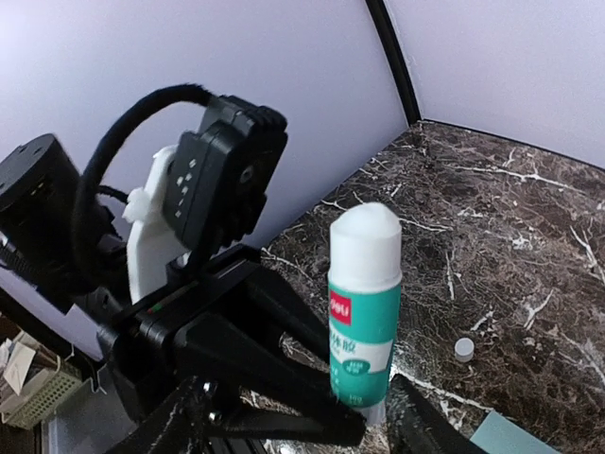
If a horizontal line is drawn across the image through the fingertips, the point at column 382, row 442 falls below it.
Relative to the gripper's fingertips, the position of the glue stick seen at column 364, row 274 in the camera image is higher.
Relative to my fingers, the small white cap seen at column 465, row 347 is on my right.
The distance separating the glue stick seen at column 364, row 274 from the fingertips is 4.4 centimetres.
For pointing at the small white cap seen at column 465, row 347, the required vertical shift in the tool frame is down.
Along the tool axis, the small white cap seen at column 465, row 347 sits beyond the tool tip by 17.1 centimetres.
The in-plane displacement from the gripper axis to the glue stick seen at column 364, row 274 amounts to 1.9 centimetres right and 3.7 centimetres up.
